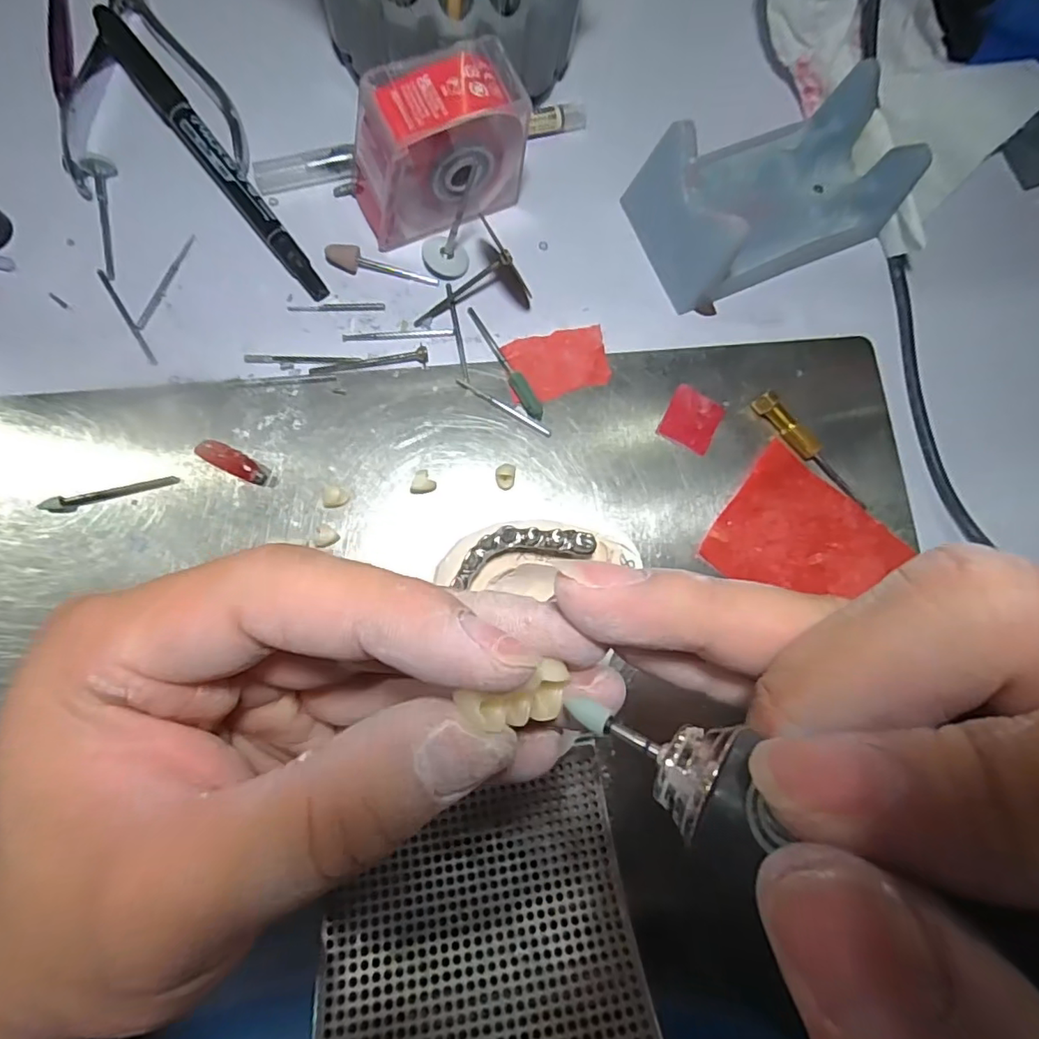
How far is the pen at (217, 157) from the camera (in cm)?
22.3
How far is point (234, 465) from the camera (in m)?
0.205
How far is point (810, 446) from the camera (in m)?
0.230
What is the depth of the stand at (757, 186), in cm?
23.2
